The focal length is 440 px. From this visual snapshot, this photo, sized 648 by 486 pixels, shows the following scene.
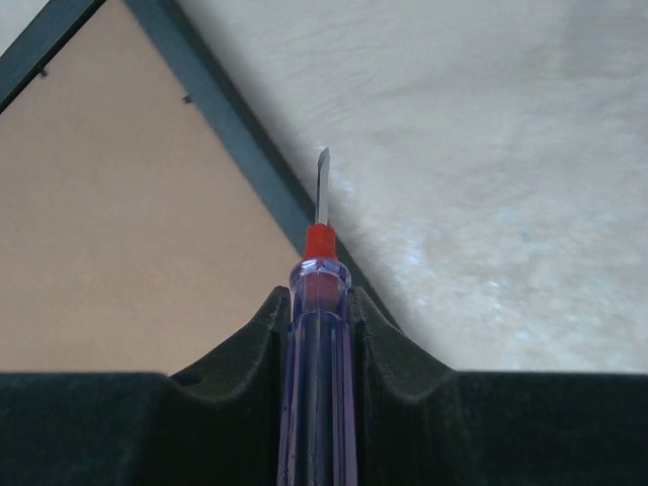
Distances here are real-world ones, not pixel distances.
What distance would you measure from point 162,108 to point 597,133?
9.25 inches

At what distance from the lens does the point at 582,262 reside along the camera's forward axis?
24.1cm

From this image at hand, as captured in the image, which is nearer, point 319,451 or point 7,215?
point 319,451

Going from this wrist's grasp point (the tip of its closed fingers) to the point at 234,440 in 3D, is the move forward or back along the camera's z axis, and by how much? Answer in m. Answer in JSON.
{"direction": "back", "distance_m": 0.098}

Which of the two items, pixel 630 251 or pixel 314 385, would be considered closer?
pixel 314 385

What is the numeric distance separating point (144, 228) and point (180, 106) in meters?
0.079

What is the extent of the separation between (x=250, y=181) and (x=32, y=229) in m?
0.162

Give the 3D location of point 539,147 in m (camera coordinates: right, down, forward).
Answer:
(0.113, -0.050, 0.230)

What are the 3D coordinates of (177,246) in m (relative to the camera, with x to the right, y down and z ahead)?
(-0.091, 0.002, 0.273)

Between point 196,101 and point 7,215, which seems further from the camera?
point 7,215

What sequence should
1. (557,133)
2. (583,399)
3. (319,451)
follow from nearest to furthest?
(583,399)
(319,451)
(557,133)

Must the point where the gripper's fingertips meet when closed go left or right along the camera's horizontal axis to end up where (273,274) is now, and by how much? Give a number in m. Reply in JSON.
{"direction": "left", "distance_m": 0.029}

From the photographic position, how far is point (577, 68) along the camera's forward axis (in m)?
0.218

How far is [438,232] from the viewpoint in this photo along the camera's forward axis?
0.252 m

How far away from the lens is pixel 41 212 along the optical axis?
0.287 metres

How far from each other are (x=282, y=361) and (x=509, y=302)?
0.679ft

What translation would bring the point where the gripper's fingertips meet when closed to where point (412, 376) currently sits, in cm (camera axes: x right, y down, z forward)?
(1.7, 0.5, -7.4)

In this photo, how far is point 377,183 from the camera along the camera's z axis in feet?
0.827

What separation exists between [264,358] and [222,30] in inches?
8.67

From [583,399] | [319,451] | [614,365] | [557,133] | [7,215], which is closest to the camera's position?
[583,399]

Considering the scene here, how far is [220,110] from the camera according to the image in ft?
0.798

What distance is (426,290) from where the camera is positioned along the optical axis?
263 millimetres

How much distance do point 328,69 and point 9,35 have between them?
206 millimetres

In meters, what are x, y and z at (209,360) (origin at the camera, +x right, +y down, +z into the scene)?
(-0.022, 0.023, 0.084)

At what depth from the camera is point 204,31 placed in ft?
0.817

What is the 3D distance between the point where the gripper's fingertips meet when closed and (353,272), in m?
0.117

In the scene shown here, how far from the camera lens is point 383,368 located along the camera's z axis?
7.9 centimetres
